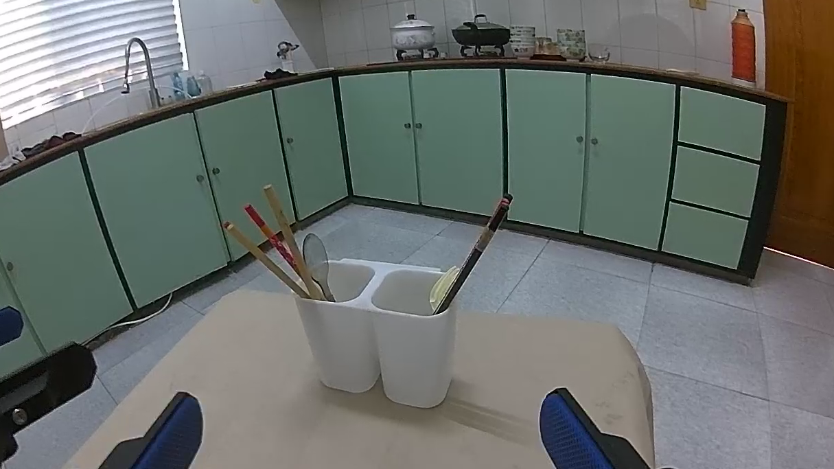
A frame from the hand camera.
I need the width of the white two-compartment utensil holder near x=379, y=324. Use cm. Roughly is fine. Looks like 14 centimetres.
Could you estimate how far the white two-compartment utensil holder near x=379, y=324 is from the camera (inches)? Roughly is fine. Somewhere near 14 inches.
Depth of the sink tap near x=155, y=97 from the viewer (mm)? I'd estimate 1716 millimetres.
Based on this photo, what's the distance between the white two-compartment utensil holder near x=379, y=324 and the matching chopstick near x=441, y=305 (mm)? Estimated: 55 millimetres.
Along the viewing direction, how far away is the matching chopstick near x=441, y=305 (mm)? Its depth is about 349 millimetres.
